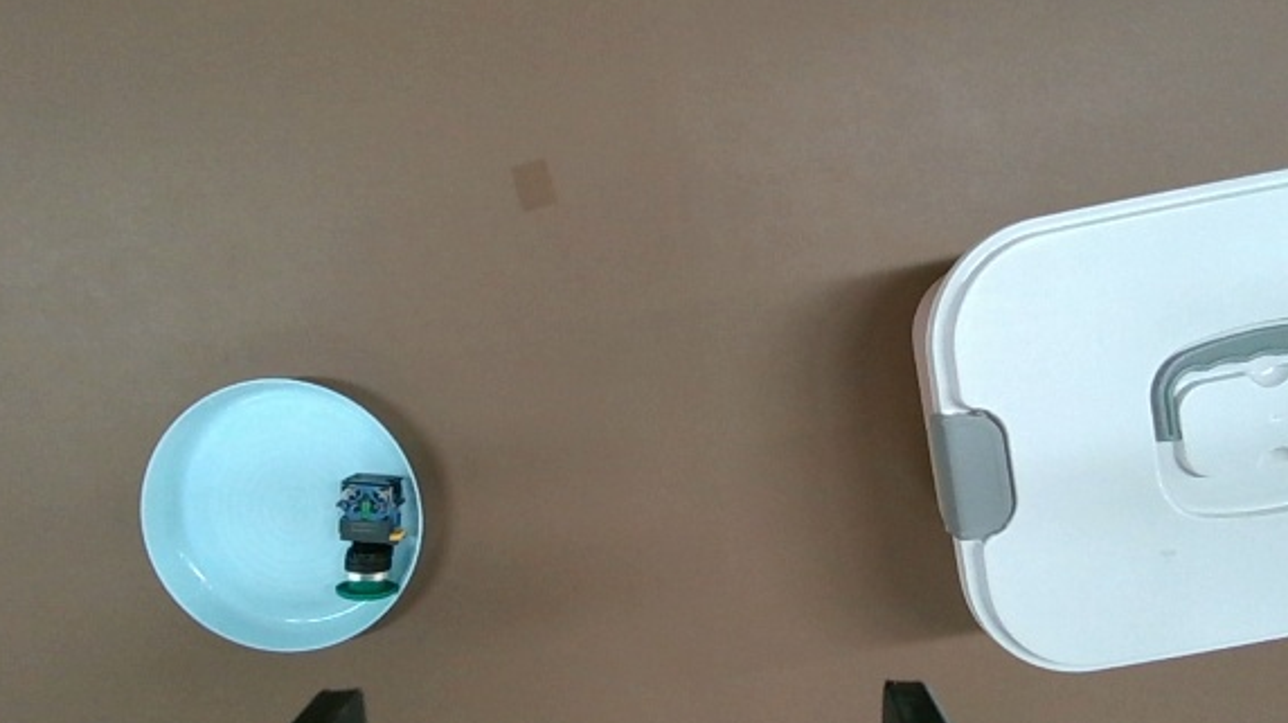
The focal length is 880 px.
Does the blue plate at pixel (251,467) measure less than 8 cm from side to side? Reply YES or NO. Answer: NO
